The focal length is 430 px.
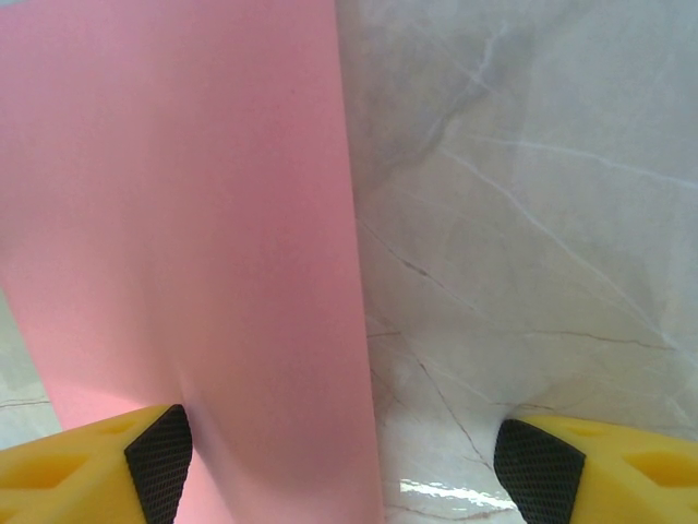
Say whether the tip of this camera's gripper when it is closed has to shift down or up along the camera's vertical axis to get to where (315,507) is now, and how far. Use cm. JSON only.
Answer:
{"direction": "down", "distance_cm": 2.1}

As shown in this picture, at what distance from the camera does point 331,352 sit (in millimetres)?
81

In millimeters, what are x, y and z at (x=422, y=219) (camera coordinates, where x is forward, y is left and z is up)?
(69, -13, 7)

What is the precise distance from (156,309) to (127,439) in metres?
0.02

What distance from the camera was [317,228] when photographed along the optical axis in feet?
0.24

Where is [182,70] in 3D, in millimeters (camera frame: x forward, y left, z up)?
(67, 25, 30)

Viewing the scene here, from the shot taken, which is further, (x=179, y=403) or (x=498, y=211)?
(x=179, y=403)

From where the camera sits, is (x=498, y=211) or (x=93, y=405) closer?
(x=498, y=211)

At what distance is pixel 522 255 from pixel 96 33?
3.02 inches

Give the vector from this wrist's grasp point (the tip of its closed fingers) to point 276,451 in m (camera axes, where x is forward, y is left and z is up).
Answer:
(0.001, 0.016, -0.006)

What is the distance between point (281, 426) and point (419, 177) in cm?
5.9

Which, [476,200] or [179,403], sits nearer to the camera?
[476,200]

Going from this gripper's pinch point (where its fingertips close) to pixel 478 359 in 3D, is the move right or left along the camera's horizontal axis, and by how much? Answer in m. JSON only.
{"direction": "right", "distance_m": 0.023}

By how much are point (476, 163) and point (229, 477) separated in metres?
0.09

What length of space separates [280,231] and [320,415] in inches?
1.56

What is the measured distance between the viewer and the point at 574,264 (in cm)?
6.7

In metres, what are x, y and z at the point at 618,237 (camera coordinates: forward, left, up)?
(0.065, -0.042, 0.004)

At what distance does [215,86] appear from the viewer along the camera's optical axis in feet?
0.22

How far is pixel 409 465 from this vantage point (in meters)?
0.09

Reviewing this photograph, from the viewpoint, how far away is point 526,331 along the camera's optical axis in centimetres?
7.3

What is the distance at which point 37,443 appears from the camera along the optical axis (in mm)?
73

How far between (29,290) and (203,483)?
0.06 metres

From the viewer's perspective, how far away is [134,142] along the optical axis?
2.88 inches

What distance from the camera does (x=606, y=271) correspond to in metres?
0.07

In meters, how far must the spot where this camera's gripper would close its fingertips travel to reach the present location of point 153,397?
0.04
